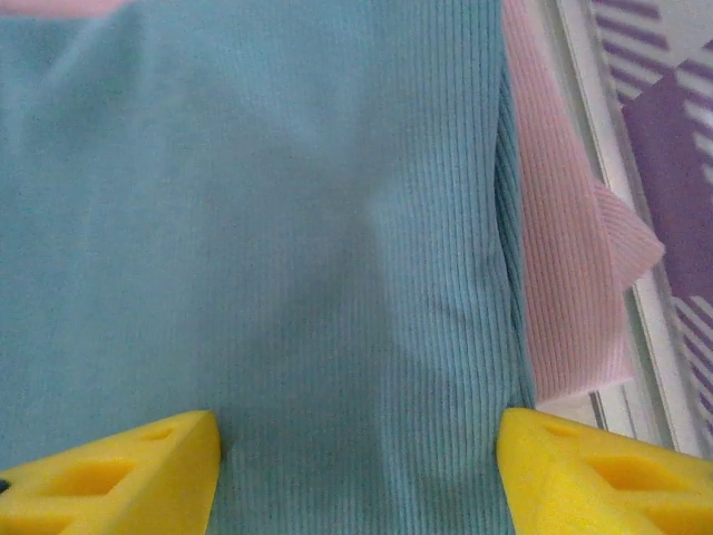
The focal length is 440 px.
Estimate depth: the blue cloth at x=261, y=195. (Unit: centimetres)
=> 10.6 cm
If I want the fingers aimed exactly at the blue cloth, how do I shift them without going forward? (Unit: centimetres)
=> 2.3 cm left / 4.2 cm up
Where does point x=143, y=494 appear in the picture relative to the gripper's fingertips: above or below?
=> below
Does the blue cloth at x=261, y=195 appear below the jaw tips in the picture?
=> no
